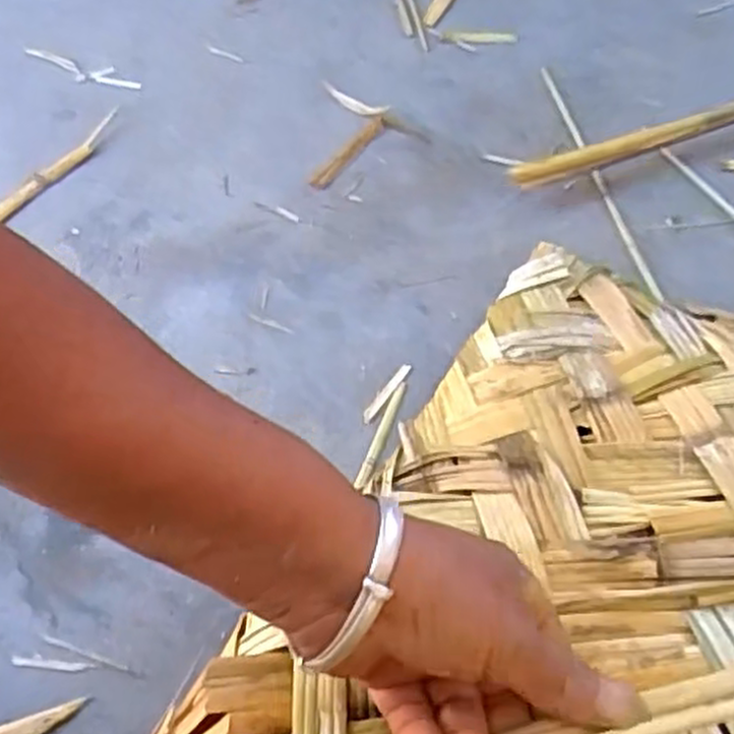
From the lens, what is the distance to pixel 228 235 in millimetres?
578

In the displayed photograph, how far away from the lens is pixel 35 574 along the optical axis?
16.25 inches

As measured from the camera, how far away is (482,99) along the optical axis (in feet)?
2.17

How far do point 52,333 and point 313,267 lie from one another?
30.8 centimetres

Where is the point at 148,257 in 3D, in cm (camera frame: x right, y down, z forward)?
(-16.3, -8.1, 57.6)

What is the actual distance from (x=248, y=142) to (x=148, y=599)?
38.5 cm

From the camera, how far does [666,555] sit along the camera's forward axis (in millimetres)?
405

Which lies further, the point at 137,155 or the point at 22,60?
the point at 22,60

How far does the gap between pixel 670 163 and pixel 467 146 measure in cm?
14.7

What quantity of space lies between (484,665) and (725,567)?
178mm

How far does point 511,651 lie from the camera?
283 mm

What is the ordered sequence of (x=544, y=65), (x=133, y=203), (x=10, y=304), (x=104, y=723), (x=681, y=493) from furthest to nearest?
1. (x=544, y=65)
2. (x=133, y=203)
3. (x=681, y=493)
4. (x=104, y=723)
5. (x=10, y=304)

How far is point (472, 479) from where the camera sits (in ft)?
1.38

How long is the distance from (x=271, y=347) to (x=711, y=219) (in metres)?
0.32

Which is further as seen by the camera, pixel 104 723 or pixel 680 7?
pixel 680 7

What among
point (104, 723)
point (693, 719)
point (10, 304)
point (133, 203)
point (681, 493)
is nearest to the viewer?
point (10, 304)

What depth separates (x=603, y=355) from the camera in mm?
473

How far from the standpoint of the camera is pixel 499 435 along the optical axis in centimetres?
44.0

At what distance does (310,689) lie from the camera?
337 millimetres

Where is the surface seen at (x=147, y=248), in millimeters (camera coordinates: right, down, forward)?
(-166, -89, 583)

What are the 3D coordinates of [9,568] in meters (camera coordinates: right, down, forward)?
(-0.194, 0.109, 0.415)

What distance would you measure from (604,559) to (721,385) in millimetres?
129
